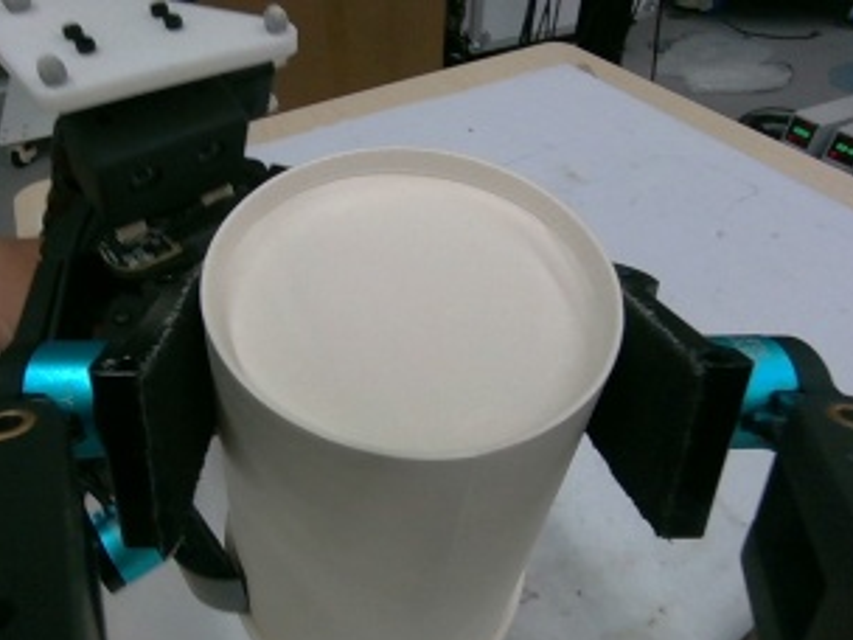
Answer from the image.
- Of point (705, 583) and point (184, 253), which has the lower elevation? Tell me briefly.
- It's point (705, 583).
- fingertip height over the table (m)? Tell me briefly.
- I'd estimate 0.163m.
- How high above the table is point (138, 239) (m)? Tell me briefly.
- It's 0.153m up.
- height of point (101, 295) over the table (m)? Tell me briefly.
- It's 0.143m up.
